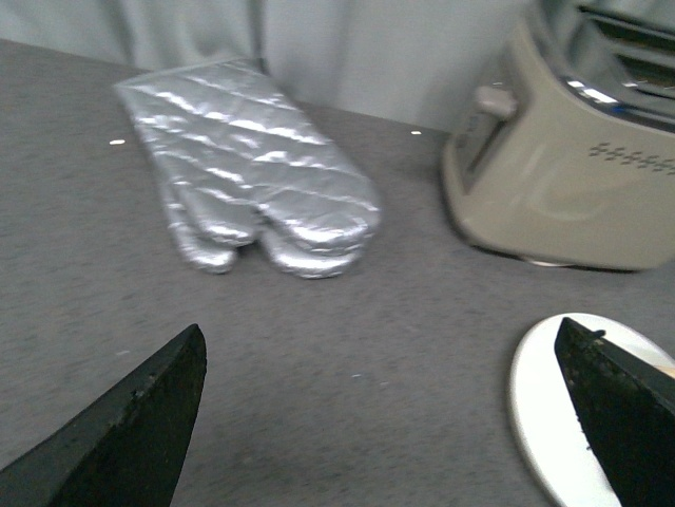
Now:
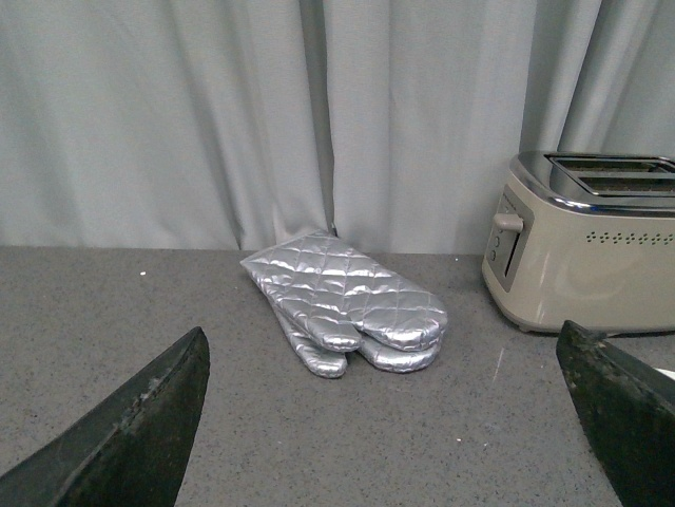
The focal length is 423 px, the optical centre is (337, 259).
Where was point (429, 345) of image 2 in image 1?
[347, 251]
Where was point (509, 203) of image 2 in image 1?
[506, 72]
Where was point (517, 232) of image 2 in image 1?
[500, 120]
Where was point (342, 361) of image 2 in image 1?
[229, 254]
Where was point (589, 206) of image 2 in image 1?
[610, 102]
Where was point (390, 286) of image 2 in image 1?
[317, 159]
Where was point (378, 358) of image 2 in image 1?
[278, 256]
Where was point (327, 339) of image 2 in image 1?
[206, 227]
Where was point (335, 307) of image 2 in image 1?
[237, 177]
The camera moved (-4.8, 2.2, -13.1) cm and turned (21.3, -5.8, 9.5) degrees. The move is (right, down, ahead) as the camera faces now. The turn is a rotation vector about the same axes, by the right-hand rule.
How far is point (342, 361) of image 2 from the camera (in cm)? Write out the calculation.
In image 1: (229, 254)
Lens distortion: small
With the camera's turn undone = (229, 254) rotated by (-21.3, 5.8, -9.5) degrees = (282, 432)
Disparity in y = 432 - 361 = 71 px
Pixels from centre = 432 - 259 = 173 px
Depth = (focal length * move down - pixels from centre * move ahead) / disparity = (423 * 2.2 - 173 * (-13.1)) / 71 = (930.6 - (-2266.3)) / 71 = 3196.9 / 71 = 45.0 cm
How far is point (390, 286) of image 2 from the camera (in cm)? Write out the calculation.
In image 1: (317, 159)
Lens distortion: small
With the camera's turn undone = (317, 159) rotated by (-21.3, 5.8, -9.5) degrees = (357, 319)
Disparity in x = 357 - 390 = -33 px
Pixels from centre = 357 - 337 = 20 px
Depth = (focal length * move right - pixels from centre * move ahead) / disparity = (423 * (-4.8) - 20 * (-13.1)) / (-33) = (-2030.4 - (-262)) / (-33) = -1768.4 / (-33) = 53.6 cm
